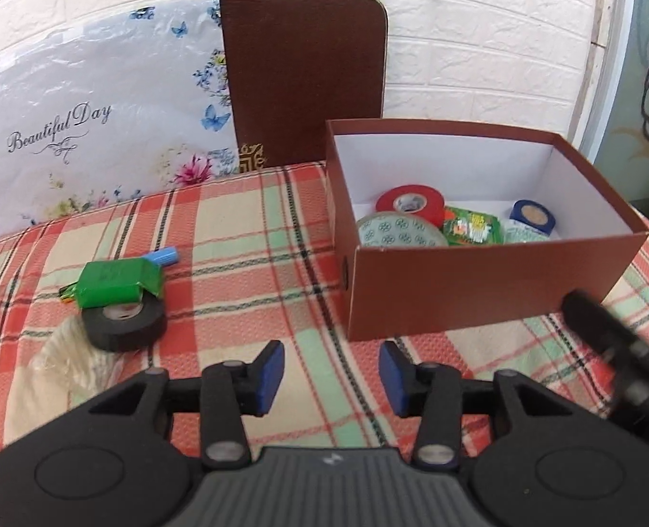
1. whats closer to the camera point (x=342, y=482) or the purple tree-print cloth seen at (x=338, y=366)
Not in frame.
2. Can you measure point (x=405, y=122) to the tabletop seen at (x=254, y=264) in mm? Leave out the unit.
199
3. Between point (x=373, y=86) and the brown box seen at (x=492, y=288), which is at greater depth?
point (x=373, y=86)
4. From the camera's point of view, which is nearer: point (x=175, y=344) or point (x=273, y=90)?
point (x=175, y=344)
